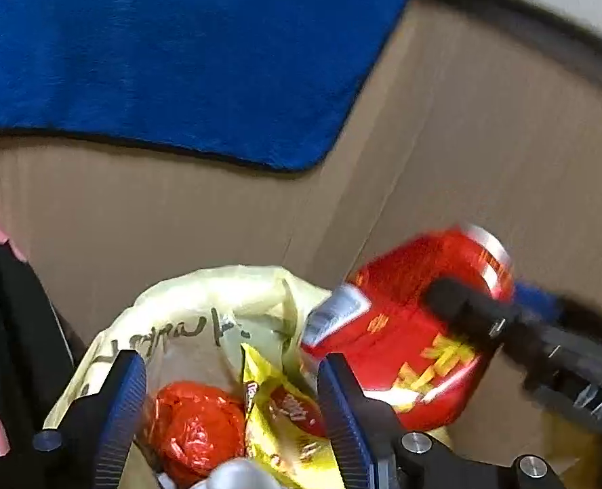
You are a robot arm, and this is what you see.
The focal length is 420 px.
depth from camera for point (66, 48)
22.6 cm
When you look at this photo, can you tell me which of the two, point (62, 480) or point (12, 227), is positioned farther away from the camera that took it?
point (12, 227)
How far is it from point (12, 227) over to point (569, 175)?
45.7 cm
